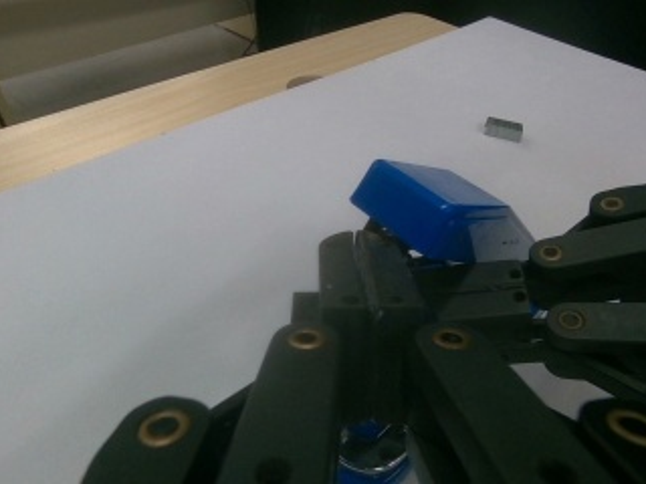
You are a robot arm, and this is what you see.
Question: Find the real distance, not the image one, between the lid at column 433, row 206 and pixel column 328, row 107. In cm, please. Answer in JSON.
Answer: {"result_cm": 23.2}

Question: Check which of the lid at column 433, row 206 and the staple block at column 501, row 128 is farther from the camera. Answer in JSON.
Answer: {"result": "staple block"}

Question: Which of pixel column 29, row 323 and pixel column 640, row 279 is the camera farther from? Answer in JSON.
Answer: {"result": "pixel column 29, row 323"}

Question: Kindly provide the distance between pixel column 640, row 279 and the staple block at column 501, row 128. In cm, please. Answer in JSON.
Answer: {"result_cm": 20.9}

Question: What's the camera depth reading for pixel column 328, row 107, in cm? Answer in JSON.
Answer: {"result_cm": 30.8}

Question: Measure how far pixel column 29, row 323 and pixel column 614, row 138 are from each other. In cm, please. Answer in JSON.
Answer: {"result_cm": 37.1}

